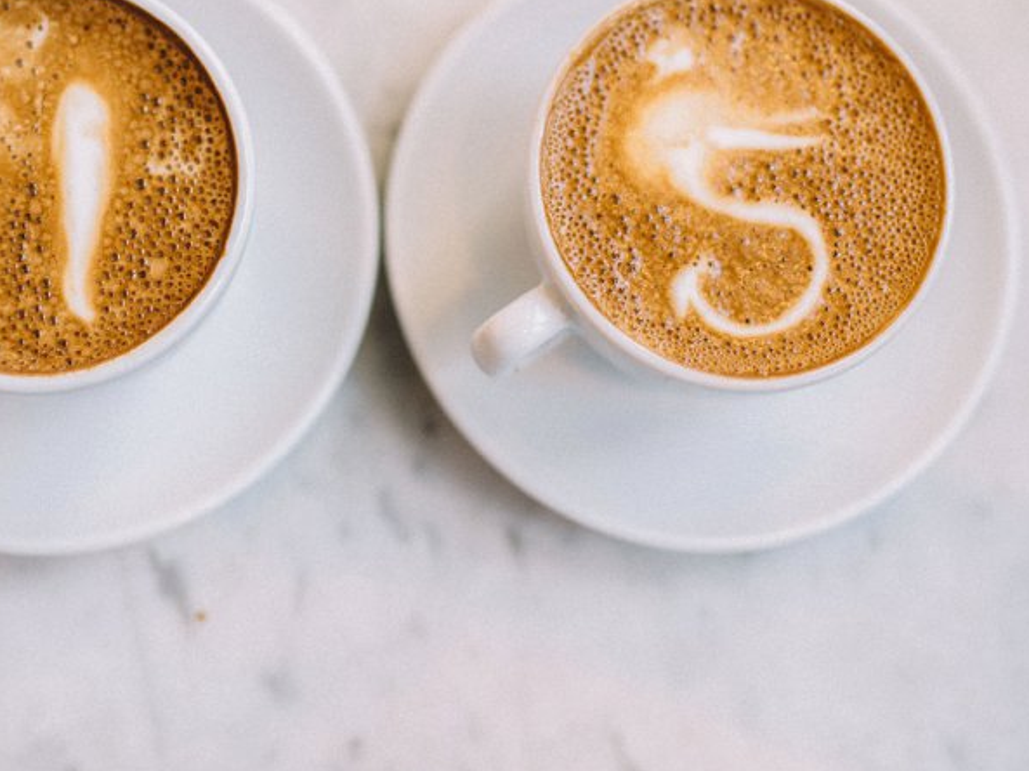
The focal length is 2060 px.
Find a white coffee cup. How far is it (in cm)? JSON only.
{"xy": [580, 309], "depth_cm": 44.3}
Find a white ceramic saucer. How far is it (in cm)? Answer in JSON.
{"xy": [117, 421], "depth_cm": 47.7}
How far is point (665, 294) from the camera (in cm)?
45.8
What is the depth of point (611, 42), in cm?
46.6
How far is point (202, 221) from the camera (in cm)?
45.5
